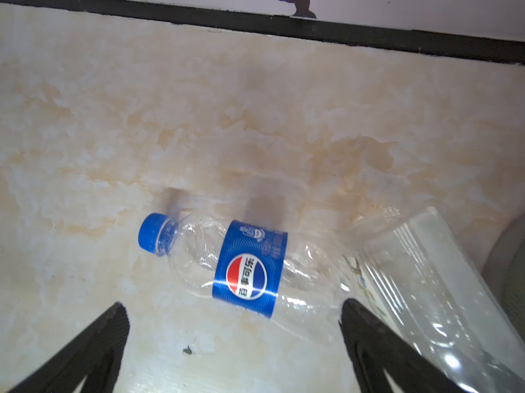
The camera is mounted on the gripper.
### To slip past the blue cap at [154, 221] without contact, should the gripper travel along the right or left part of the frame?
right

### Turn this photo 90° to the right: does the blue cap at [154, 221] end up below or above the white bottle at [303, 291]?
above

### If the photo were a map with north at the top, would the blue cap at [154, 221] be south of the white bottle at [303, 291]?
no

